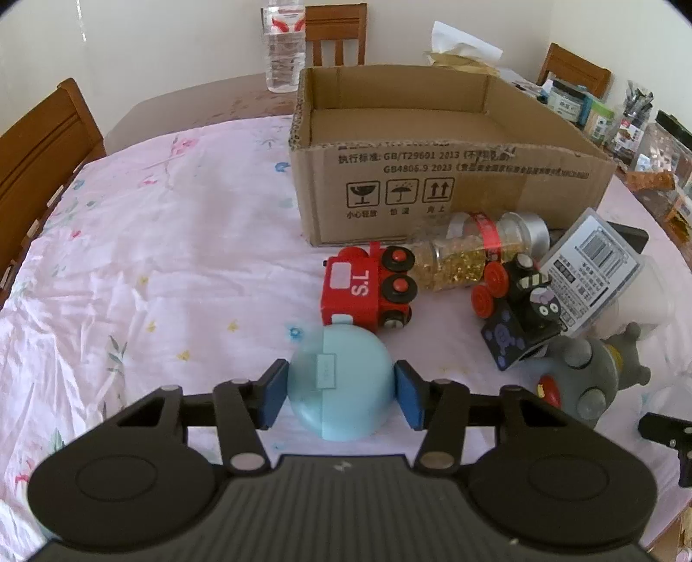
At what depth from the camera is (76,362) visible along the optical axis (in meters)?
0.152

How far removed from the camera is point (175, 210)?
24.0 cm

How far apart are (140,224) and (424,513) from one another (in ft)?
0.920

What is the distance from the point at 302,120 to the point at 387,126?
160 millimetres

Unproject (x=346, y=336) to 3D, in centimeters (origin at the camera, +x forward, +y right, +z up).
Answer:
(14.2, 0.2, -2.0)

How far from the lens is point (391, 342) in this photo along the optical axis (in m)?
0.174

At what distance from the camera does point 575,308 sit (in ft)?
0.508

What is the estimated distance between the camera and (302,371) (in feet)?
0.441

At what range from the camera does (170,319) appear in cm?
17.7

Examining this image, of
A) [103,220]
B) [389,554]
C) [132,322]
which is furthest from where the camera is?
[103,220]

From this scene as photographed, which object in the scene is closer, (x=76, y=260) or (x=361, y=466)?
(x=361, y=466)

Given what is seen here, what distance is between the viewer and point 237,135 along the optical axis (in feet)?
1.064

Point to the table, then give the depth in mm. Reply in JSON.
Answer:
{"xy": [152, 242], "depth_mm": 218}

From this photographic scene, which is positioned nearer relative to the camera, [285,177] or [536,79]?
[285,177]

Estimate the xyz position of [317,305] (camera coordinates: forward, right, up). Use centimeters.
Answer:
(18.9, -1.5, -0.9)

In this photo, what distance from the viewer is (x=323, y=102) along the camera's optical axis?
34.7 centimetres

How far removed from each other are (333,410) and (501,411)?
0.067 meters

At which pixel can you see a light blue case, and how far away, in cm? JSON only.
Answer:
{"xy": [342, 385], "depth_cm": 12.8}

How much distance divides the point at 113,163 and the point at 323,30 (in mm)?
992
